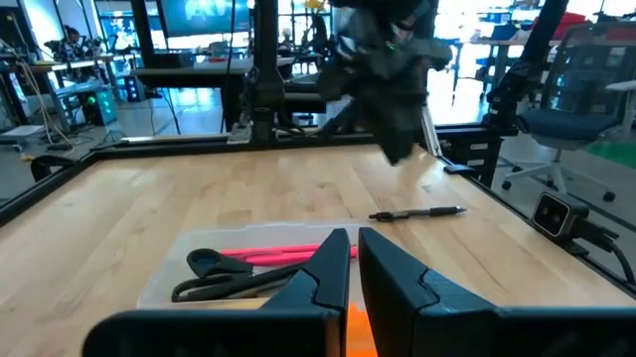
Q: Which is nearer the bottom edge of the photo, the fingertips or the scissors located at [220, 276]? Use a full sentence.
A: The scissors located at [220, 276] is nearer the bottom of the photo than the fingertips.
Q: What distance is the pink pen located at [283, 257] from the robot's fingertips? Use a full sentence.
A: The Euclidean distance from the gripper fingertips to the pink pen located at [283, 257] is 245 mm.
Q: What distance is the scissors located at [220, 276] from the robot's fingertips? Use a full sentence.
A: The Euclidean distance from the gripper fingertips to the scissors located at [220, 276] is 246 mm.
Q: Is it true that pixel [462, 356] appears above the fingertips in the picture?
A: No.
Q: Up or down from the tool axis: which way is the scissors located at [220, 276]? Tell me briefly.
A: It's down.
